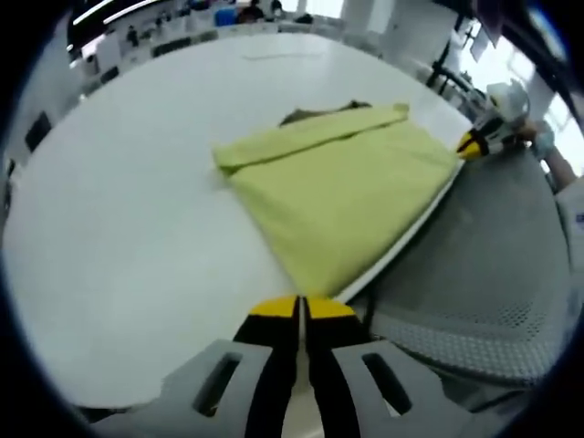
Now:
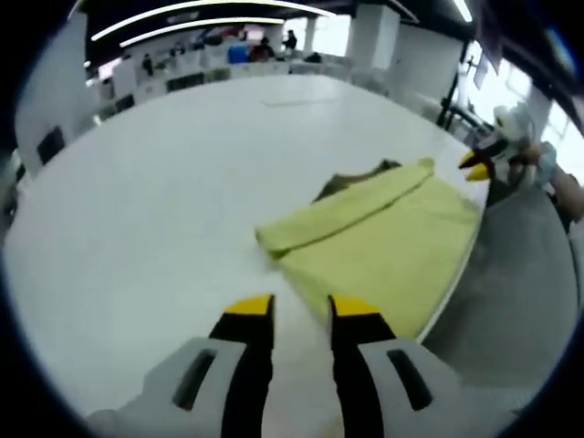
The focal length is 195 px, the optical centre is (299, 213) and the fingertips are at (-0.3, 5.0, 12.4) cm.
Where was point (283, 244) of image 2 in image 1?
[235, 161]
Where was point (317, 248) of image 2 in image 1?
[269, 167]
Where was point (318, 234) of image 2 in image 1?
[269, 153]
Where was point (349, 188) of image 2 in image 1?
[308, 119]
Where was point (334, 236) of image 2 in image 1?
[287, 158]
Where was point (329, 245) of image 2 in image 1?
[282, 166]
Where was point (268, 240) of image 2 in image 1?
[221, 157]
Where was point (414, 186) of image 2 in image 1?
[382, 124]
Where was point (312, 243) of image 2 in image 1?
[264, 162]
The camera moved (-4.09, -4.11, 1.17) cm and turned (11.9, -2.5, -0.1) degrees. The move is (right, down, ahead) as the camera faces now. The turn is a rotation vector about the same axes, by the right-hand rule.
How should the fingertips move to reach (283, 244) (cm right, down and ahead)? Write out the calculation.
Same point in image 1: (235, 161)
Lens distortion: too large to triangulate
Depth by eye ≈ 18.3 cm
Right of the camera = (x - centre x) × depth / focal length = (283 - 299) × 18.3 / 195 = -1.5 cm
Down from the camera = (y - centre y) × depth / focal length = (244 - 213) × 18.3 / 195 = 2.9 cm
Offset = (right, down, depth) - fingertips = (-1.5, 2.9, 18.3) - (-0.3, 5.0, 12.4) = (-1.2, -2.1, 5.9) cm
Between the fingers? no
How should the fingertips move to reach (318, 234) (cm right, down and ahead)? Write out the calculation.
Same point in image 1: (269, 153)
Lens distortion: small
Corrected for the turn = (269, 153) rotated by (-11.9, 2.5, 0.1) degrees = (279, 195)
Parallax in x = 279 - 318 = -39 px
Pixels from centre = 279 - 299 = -20 px
Depth = (focal length × move right - pixels from centre × move ahead) / parallax = (195 × (-4.09) - (-20) × 1.17) / (-39) = (-797.55 - (-23.4)) / (-39) = -774.15 / (-39) = 19.8 cm
Right of the camera = (x - centre x) × depth / focal length = (318 - 299) × 19.8 / 195 = 1.9 cm
Down from the camera = (y - centre y) × depth / focal length = (234 - 213) × 19.8 / 195 = 2.1 cm
Offset = (right, down, depth) - fingertips = (1.9, 2.1, 19.8) - (-0.3, 5.0, 12.4) = (2.2, -2.9, 7.4) cm
Between the fingers? no
